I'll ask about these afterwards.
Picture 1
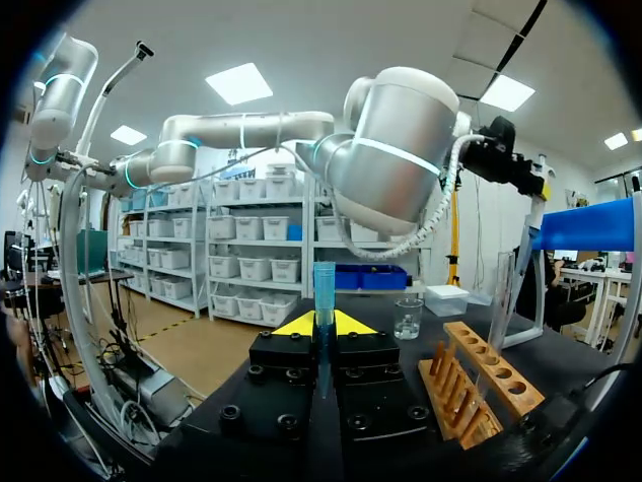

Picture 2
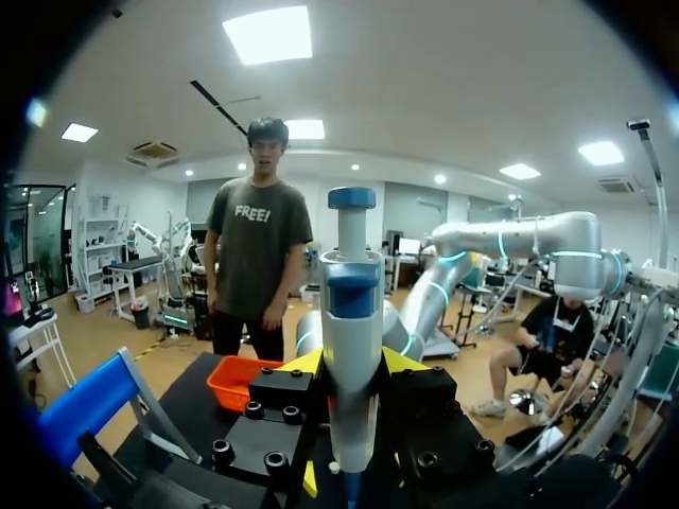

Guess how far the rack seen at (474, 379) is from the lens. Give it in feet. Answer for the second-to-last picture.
0.7 feet.
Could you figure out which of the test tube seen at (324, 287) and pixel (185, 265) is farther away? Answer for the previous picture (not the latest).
Pixel (185, 265) is further away.
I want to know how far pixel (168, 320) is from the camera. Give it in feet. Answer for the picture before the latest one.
Depth: 6.4 feet.
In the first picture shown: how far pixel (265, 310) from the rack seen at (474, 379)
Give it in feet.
I'd say 6.7 feet.
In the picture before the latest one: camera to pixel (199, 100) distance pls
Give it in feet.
Estimated at 6.4 feet.
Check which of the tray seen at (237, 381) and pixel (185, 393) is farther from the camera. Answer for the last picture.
I'd go with the tray seen at (237, 381).
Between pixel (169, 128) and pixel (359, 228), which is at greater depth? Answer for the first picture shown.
Pixel (359, 228) is farther.
